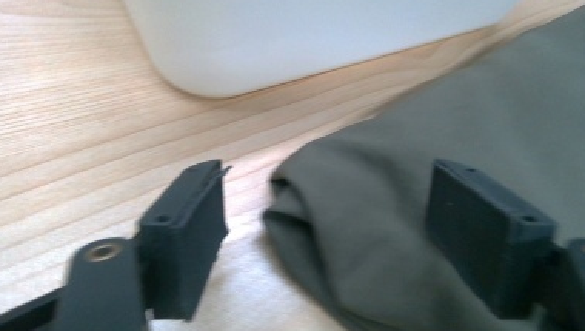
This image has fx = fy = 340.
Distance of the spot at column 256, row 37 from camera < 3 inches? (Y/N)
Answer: N
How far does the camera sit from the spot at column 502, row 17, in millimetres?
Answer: 246 millimetres
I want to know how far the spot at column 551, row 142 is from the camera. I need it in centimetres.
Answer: 17.8 centimetres
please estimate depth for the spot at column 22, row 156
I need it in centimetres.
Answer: 13.5 centimetres
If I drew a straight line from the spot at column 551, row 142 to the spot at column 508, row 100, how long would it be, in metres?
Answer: 0.031 metres
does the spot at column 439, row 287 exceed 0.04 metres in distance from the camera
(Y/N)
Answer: Y
